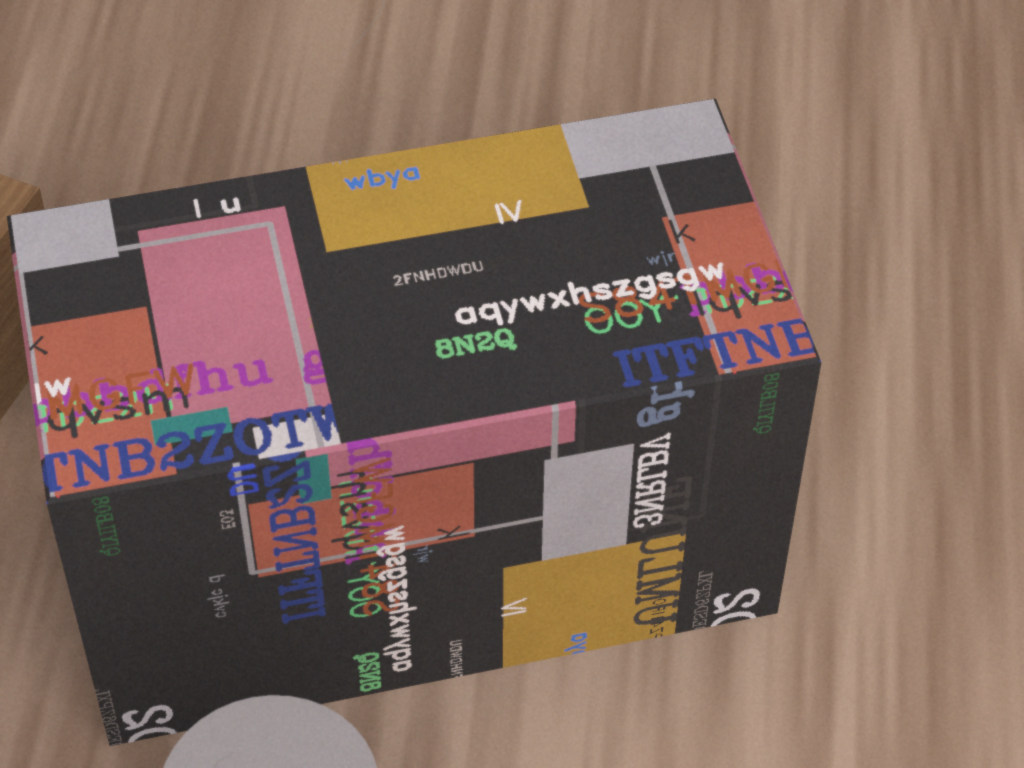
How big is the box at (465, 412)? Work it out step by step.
True span ≈ 13.0 cm
Edges: (44, 483), (817, 354)
Span in the image = √((817 − 44)² + (483 − 354)²) = 784 px
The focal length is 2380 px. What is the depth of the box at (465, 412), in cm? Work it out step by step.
Distance from the camera = focal length × true span ÷ span in the image = 2380 × 13.0 ÷ 784 = 39.5 cm
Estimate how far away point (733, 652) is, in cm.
45.8
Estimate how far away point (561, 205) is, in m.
0.421
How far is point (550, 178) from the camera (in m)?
0.425
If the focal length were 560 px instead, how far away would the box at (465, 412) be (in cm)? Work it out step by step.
Distance from the camera = focal length × true span ÷ span in the image = 560 × 13.0 ÷ 784 = 9.3 cm
